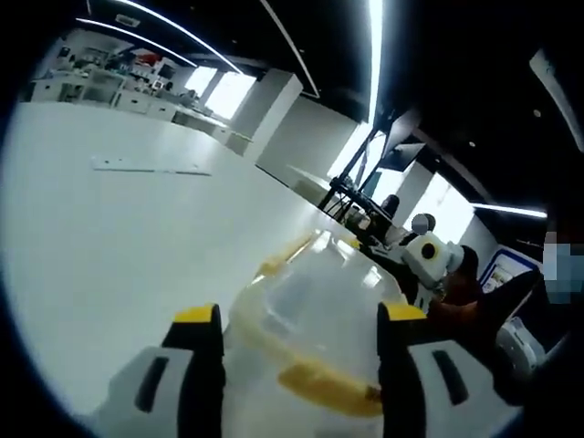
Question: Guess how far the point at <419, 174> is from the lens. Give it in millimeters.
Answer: 4379

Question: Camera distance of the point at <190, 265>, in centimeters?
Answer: 16.5

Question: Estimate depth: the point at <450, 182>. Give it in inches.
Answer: 161.8

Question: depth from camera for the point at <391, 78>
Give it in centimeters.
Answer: 228.3

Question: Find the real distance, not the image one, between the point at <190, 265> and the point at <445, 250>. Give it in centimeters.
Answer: 31.1

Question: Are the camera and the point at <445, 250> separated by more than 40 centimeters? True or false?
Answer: false

